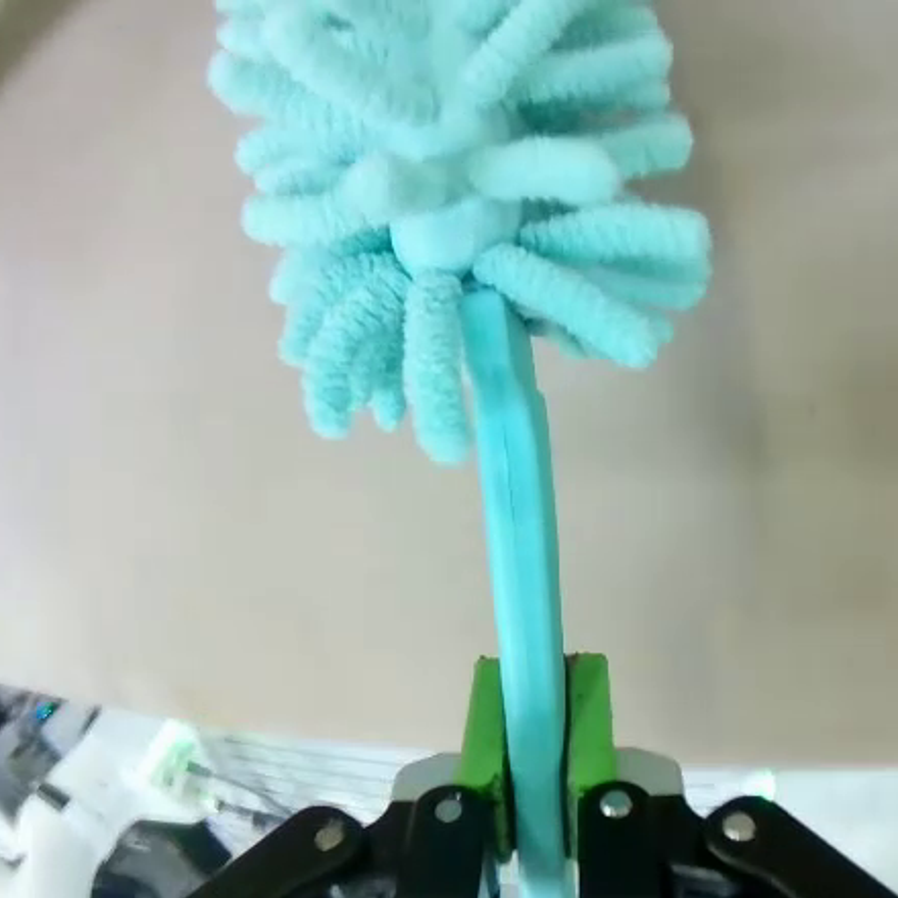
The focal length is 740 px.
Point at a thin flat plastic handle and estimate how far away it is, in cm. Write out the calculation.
Pixel: (523, 592)
Edges: (497, 634), (562, 628)
Apparent size = sqrt((562 - 497)**2 + (634 - 628)**2) = 65 px
Physical size ~ 1.0 cm
Depth = focal length * physical size / apparent size = 740 * 1.0 / 65 = 11.4 cm
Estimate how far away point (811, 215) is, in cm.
19.2
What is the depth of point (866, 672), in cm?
27.3
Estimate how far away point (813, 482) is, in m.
0.238
